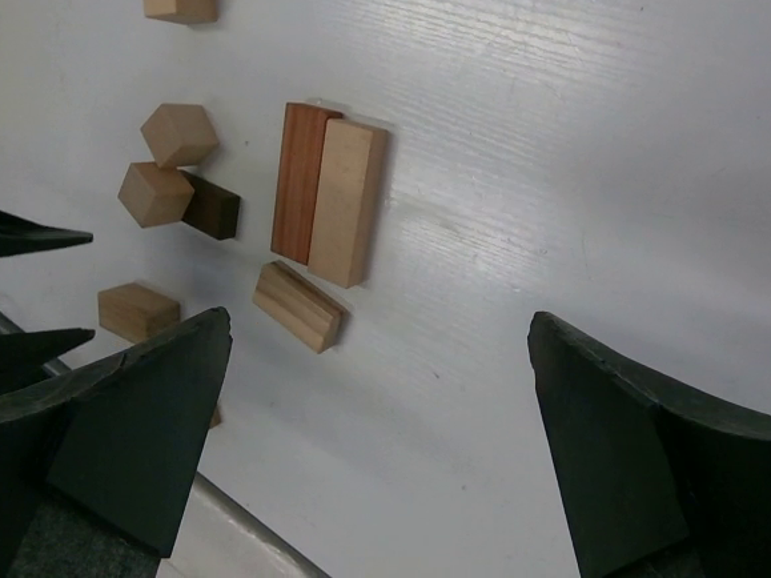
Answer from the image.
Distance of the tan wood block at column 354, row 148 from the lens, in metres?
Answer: 0.273
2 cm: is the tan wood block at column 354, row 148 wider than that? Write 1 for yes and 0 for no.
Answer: 1
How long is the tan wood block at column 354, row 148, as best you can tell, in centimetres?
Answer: 8.8
